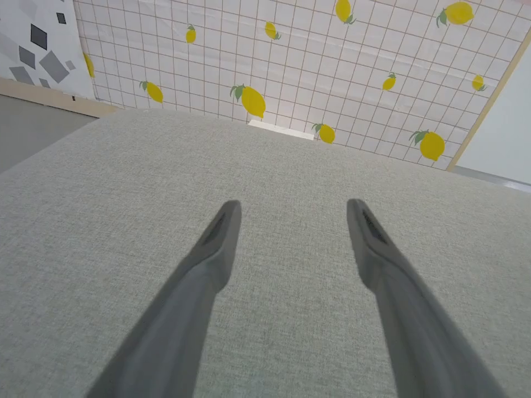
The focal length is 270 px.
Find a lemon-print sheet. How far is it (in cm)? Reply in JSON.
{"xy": [371, 73], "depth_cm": 74.9}
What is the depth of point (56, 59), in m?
0.861
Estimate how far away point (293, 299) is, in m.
0.173
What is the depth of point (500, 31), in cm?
64.4
